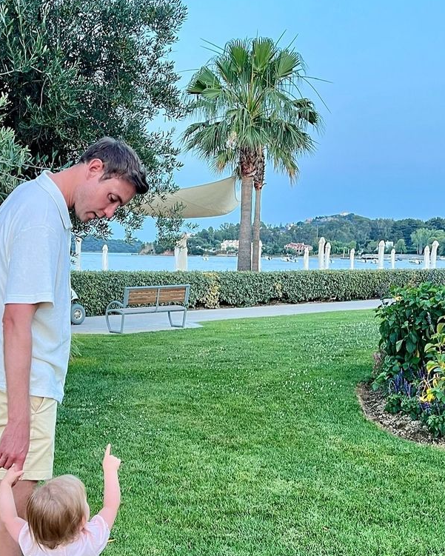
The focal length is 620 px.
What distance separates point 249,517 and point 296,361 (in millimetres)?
4985

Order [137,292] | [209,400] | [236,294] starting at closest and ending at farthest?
[209,400] < [137,292] < [236,294]

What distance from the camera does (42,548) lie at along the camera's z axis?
1706 mm

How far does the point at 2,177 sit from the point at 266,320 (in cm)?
1084

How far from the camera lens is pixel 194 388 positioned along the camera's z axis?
702 centimetres

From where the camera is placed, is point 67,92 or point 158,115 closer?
point 67,92

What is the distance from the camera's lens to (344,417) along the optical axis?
18.9 feet

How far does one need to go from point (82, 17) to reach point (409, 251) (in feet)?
98.7

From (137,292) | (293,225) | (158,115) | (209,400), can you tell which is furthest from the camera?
(293,225)

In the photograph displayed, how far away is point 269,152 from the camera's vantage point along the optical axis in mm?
21374

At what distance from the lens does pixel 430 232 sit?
42055 mm

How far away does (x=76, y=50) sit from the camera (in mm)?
6674

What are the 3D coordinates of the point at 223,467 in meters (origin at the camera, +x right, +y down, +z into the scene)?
(0.00, 1.38, 4.40)

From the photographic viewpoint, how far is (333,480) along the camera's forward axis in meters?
4.21

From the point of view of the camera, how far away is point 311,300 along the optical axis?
21393 mm

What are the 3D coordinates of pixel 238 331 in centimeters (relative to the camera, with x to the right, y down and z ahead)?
(29, 107, 1227)

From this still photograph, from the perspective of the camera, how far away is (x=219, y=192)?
21107mm

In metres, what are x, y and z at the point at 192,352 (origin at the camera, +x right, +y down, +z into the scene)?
(-0.47, 1.17, 9.53)

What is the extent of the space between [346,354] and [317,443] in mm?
4085

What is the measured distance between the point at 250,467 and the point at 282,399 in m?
2.07

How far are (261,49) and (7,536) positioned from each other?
65.8 feet

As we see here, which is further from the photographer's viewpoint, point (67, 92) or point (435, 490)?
point (67, 92)

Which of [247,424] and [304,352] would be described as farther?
[304,352]
